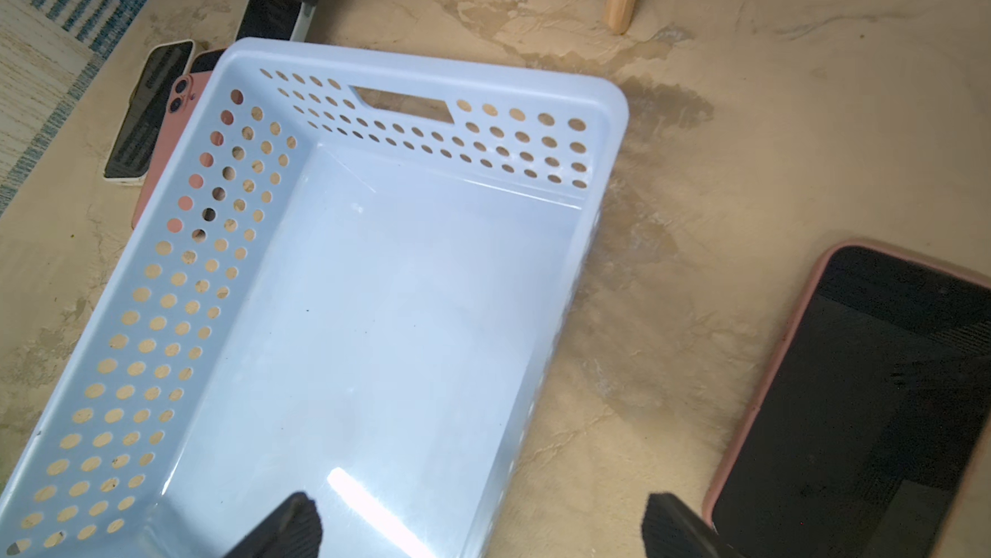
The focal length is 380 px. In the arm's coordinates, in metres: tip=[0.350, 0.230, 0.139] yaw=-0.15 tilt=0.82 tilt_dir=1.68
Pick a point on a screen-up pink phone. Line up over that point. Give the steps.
Screen-up pink phone: pixel (868, 436)
Going straight down, the gripper lands at: (542, 475)
Gap right in the picture: about 0.148 m
Gap up in the picture: about 0.020 m
Picture right, in the arm's axes = (cos(yaw), sin(yaw)) = (cos(-0.15), sin(-0.15)) = (0.989, -0.149)
Picture up, in the arm's axes = (-sin(yaw), cos(yaw)) = (0.149, 0.989)
Move = gap right * picture right + gap up * picture up = 0.148 * (0.989, -0.149) + 0.020 * (0.149, 0.989) = (0.149, -0.002) m
Goal = tip + move = (0.350, 0.230) + (0.149, -0.002) = (0.499, 0.228) m
Distance to move = sqrt(0.149^2 + (-0.002)^2) = 0.149 m
Lined up to begin with (within 0.02 m)? 0.149 >= 0.02, so no
